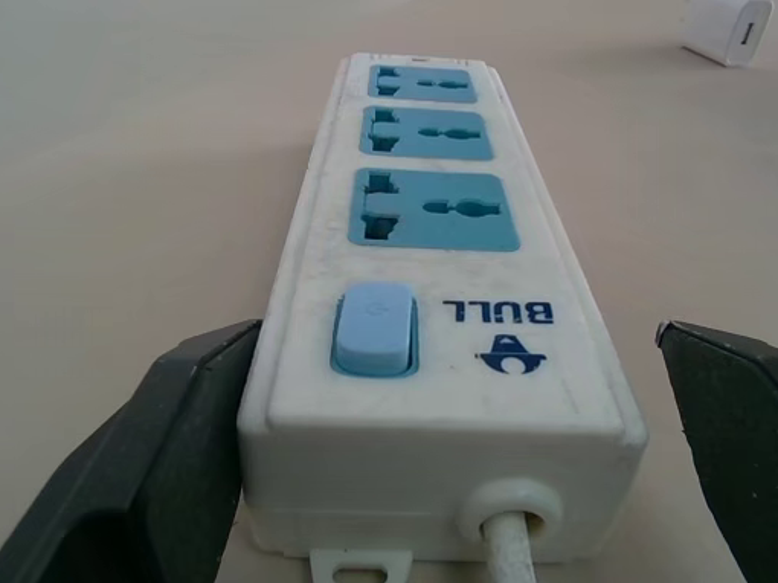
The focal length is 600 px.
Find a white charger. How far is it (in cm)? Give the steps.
Location: (726, 19)
Endpoints: (688, 10), (760, 37)
Size in pixels = sqrt((760 - 688)^2 + (37 - 10)^2) = 77 px
Real size ≈ 4.5 cm
Depth = focal length * real size / size in pixels = 600 * 4.5 / 77 = 35.1 cm
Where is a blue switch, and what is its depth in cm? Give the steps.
Location: (377, 312)
Endpoints: (336, 329), (414, 329)
Size in pixels = 414 - 336 = 78 px
Real size ≈ 1.1 cm
Depth = focal length * real size / size in pixels = 600 * 1.1 / 78 = 8.5 cm
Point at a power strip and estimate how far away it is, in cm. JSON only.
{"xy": [438, 388], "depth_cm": 8.2}
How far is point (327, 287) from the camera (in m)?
0.100
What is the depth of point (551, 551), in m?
0.096
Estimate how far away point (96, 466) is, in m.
0.061
